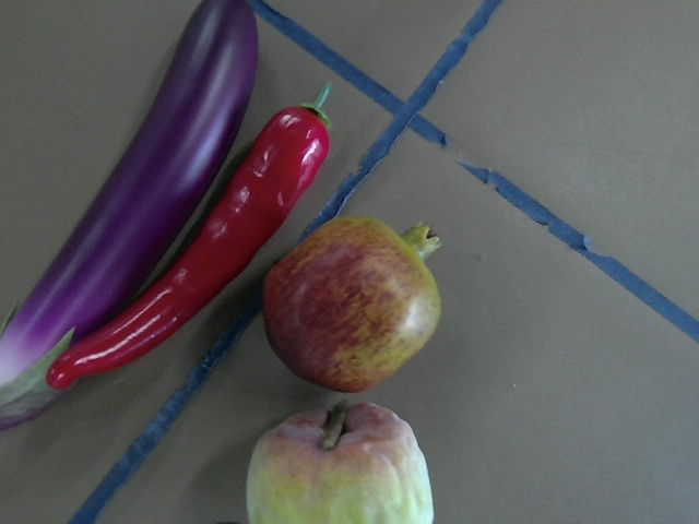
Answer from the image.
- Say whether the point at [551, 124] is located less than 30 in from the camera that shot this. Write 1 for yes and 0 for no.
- 1
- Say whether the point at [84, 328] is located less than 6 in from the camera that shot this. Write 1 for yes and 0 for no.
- 0
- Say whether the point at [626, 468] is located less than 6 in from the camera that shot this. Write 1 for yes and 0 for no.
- 0
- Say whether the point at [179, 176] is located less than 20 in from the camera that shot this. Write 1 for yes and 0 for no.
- 1
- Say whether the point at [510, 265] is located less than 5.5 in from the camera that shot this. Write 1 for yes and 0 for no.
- 0
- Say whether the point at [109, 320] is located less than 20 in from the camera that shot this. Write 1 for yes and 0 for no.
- 1
